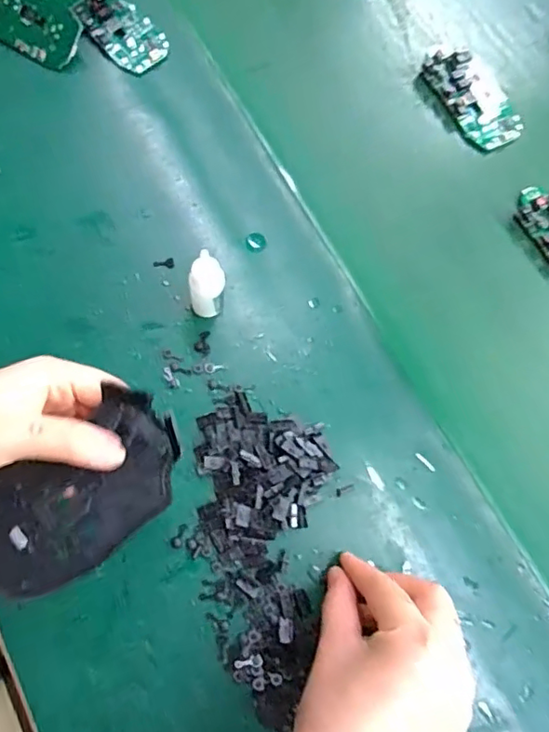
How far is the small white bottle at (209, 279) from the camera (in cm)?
35.4
